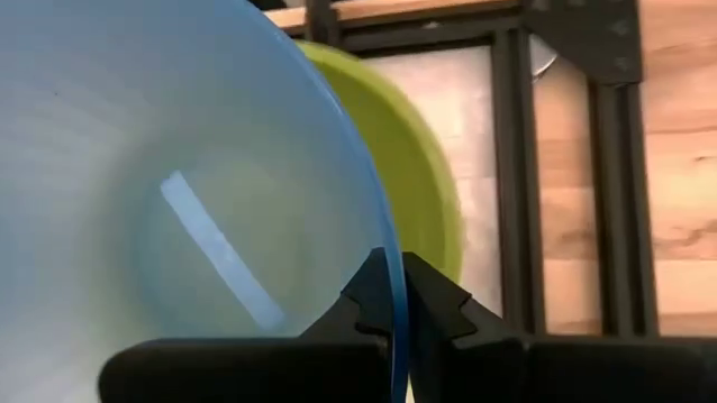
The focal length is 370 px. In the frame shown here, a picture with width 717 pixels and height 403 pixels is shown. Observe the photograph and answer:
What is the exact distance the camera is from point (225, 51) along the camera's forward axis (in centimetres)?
11.2

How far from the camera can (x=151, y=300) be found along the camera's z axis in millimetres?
153

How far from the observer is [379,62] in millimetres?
267

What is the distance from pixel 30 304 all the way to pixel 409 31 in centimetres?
25.2

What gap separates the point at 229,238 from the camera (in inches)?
5.86

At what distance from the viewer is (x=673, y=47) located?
24.2 cm

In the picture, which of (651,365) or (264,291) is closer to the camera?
(651,365)

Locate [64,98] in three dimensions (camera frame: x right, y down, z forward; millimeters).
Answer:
(-104, -37, 129)

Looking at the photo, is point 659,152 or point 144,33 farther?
point 659,152

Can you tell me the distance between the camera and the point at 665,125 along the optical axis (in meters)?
0.235

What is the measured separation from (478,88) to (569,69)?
6.0cm

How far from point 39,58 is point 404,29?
0.679 feet

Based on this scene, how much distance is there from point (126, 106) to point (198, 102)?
2.9cm

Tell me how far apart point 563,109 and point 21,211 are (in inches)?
11.45

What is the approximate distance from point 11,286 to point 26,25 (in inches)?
3.65

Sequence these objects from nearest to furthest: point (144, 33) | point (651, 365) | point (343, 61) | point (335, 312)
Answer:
point (651, 365)
point (335, 312)
point (144, 33)
point (343, 61)

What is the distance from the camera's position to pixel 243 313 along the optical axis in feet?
0.483

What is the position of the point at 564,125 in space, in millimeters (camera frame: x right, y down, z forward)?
(137, -51, 240)

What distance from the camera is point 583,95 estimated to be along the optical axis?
0.792 feet

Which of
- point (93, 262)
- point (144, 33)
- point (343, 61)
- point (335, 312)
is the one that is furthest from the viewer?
point (343, 61)

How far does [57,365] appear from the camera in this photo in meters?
0.136

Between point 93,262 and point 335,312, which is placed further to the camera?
point 93,262

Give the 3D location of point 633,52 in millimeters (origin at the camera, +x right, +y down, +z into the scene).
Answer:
(178, -97, 233)
